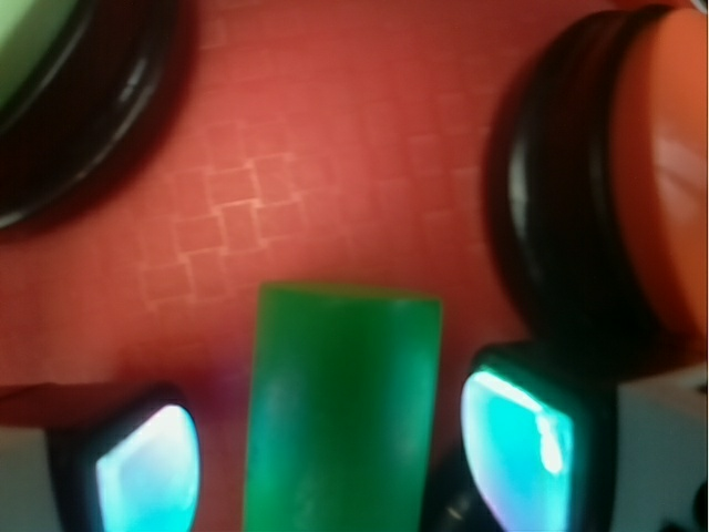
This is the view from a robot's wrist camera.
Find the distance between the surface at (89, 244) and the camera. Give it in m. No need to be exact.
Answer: In camera coordinates, the surface at (89, 244) has a depth of 0.07 m.
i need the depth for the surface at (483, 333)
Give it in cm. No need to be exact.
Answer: Along the camera's viewing axis, the surface at (483, 333) is 8 cm out.
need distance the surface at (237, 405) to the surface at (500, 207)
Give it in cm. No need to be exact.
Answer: The distance of the surface at (237, 405) from the surface at (500, 207) is about 7 cm.
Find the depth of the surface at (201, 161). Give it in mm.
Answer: Measured from the camera, the surface at (201, 161) is 77 mm away.
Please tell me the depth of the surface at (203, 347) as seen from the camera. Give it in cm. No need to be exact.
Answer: Seen from the camera, the surface at (203, 347) lies at a depth of 8 cm.
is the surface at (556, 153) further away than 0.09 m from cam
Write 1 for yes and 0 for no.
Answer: 0
